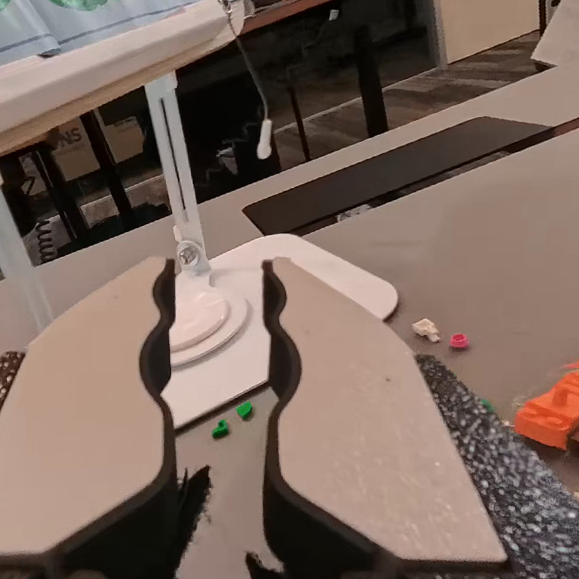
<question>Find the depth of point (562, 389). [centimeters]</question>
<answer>20.3 cm</answer>
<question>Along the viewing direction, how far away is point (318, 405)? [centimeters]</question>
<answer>8.5 cm</answer>
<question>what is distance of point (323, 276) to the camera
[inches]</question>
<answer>13.5 in</answer>
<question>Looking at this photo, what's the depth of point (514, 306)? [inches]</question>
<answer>10.9 in</answer>
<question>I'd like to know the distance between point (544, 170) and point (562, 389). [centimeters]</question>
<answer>24.8 cm</answer>
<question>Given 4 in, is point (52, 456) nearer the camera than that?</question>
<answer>yes</answer>
